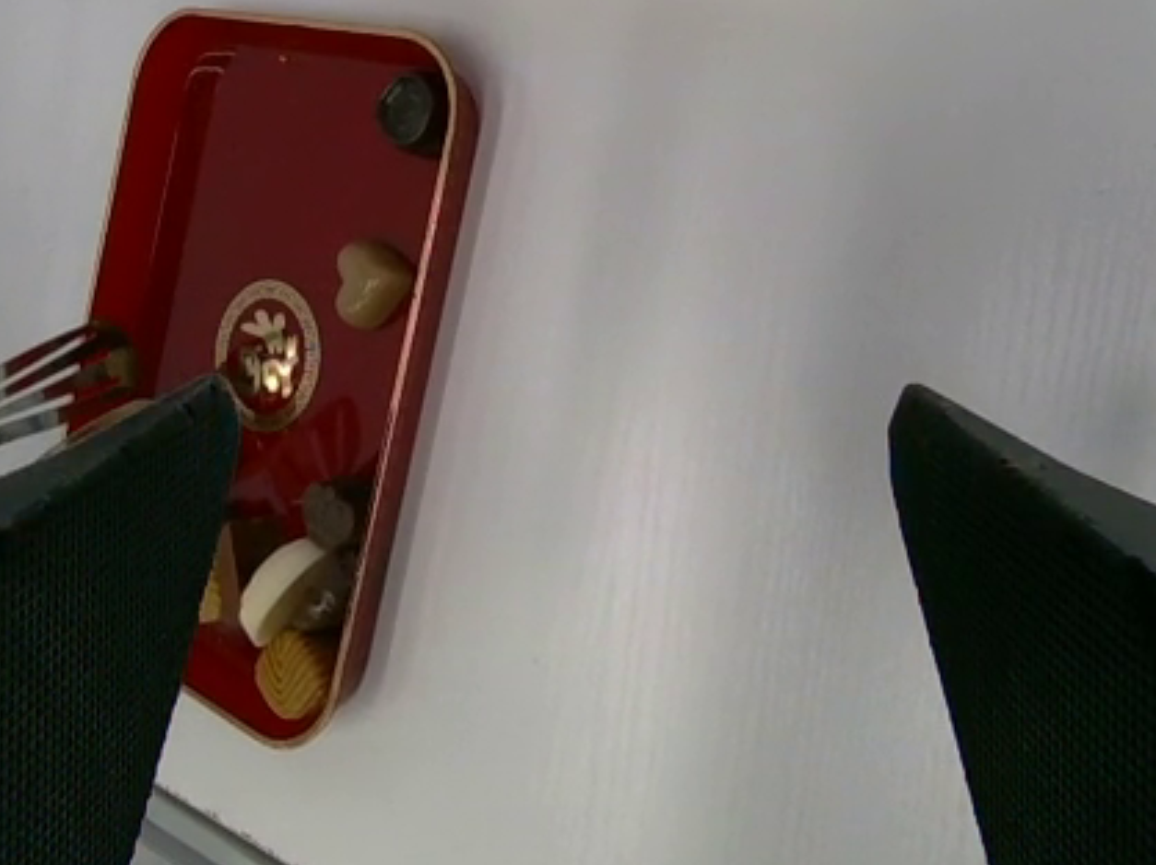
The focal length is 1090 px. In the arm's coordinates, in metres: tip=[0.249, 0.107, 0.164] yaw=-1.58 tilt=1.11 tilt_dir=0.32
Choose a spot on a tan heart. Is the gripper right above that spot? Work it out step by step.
Tan heart: pixel (374, 274)
Where the gripper would land: (889, 418)
Offset right in the image ≈ -0.163 m
Offset up in the image ≈ 0.045 m
Image right, in the arm's axes = (cos(yaw), sin(yaw)) = (cos(-1.58), sin(-1.58)) = (-0.009, -1.000)
Image up, in the arm's axes = (-sin(yaw), cos(yaw)) = (1.000, -0.009)
Move = offset right × image right + offset up × image up = -0.163 × (-0.009, -1.000) + 0.045 × (1.000, -0.009) = (0.046, 0.163) m
Goal = tip + move = (0.249, 0.107) + (0.046, 0.163) = (0.295, 0.270) m
Distance to move = √(0.046² + 0.163²) = 0.169 m
Lined up (within 0.02 m)? 0.169 ≥ 0.02, so no
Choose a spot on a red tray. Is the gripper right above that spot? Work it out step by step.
Red tray: pixel (258, 164)
Where the gripper would land: (889, 418)
Offset right in the image ≈ -0.233 m
Offset up in the image ≈ 0.093 m
Image right, in the arm's axes = (cos(yaw), sin(yaw)) = (cos(-1.58), sin(-1.58)) = (-0.009, -1.000)
Image up, in the arm's axes = (-sin(yaw), cos(yaw)) = (1.000, -0.009)
Move = offset right × image right + offset up × image up = -0.233 × (-0.009, -1.000) + 0.093 × (1.000, -0.009) = (0.095, 0.232) m
Goal = tip + move = (0.249, 0.107) + (0.095, 0.232) = (0.344, 0.339) m
Distance to move = √(0.095² + 0.232²) = 0.251 m
Lined up (within 0.02 m)? 0.251 ≥ 0.02, so no
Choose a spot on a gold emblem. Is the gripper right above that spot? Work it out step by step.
Gold emblem: pixel (272, 352)
Where the gripper would land: (889, 418)
Offset right in the image ≈ -0.222 m
Offset up in the image ≈ 0.023 m
Image right, in the arm's axes = (cos(yaw), sin(yaw)) = (cos(-1.58), sin(-1.58)) = (-0.009, -1.000)
Image up, in the arm's axes = (-sin(yaw), cos(yaw)) = (1.000, -0.009)
Move = offset right × image right + offset up × image up = -0.222 × (-0.009, -1.000) + 0.023 × (1.000, -0.009) = (0.025, 0.222) m
Goal = tip + move = (0.249, 0.107) + (0.025, 0.222) = (0.274, 0.329) m
Distance to move = √(0.025² + 0.222²) = 0.223 m
Lined up (within 0.02 m)? 0.223 ≥ 0.02, so no
